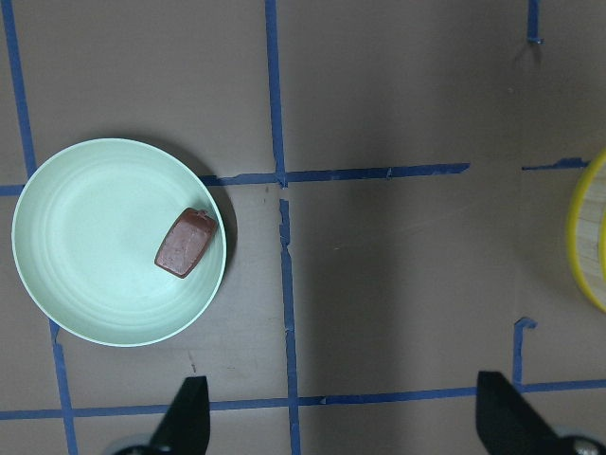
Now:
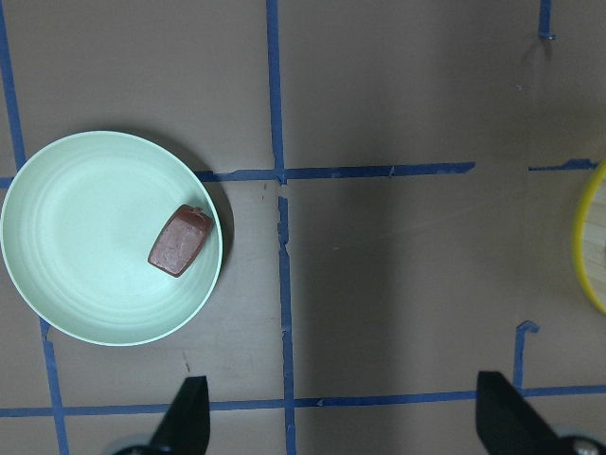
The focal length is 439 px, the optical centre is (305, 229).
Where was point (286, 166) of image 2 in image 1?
[287, 169]
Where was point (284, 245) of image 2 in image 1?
[286, 247]
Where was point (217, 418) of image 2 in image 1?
[222, 417]
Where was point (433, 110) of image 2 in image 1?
[427, 113]
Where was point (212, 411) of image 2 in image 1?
[215, 411]
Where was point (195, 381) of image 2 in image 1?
on the gripper
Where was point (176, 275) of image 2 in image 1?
[182, 276]
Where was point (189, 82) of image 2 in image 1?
[193, 91]
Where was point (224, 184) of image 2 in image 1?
[227, 188]
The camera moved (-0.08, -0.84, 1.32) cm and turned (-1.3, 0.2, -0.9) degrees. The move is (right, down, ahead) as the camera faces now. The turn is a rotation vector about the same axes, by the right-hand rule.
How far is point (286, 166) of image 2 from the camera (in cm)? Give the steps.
Same point in image 1: (287, 169)
Lens distortion: small
Without the rotation = (287, 169) rotated by (1.3, -0.2, 0.9) degrees = (286, 159)
Disparity in y = 159 - 166 = -7 px, too small to triangulate
Depth: about 41.5 cm
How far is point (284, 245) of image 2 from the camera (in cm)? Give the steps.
Same point in image 1: (286, 247)
Lens distortion: small
Without the rotation = (286, 247) rotated by (1.3, -0.2, 0.9) degrees = (284, 237)
Disparity in y = 237 - 245 = -8 px, too small to triangulate
Depth: about 43.1 cm
